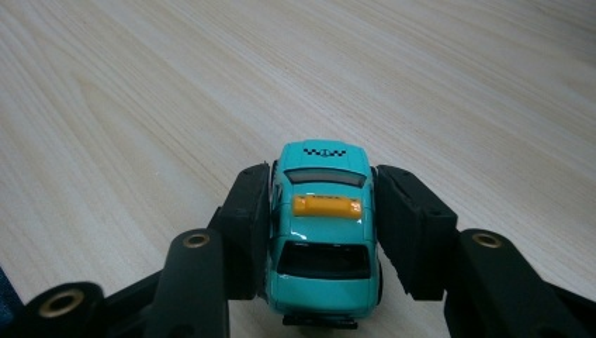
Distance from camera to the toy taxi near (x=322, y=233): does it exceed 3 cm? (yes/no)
Yes
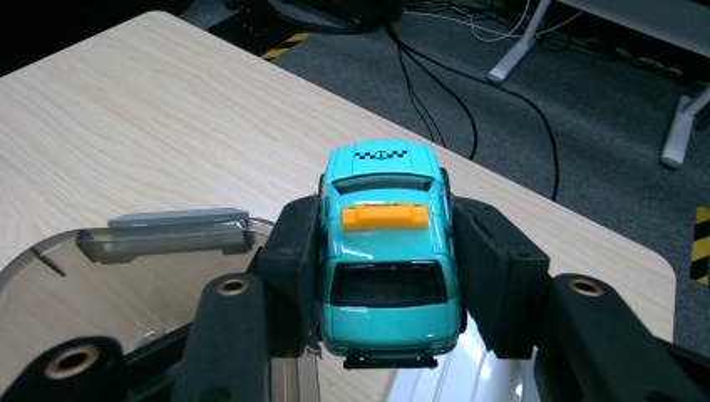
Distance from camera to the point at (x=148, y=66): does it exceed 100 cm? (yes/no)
No
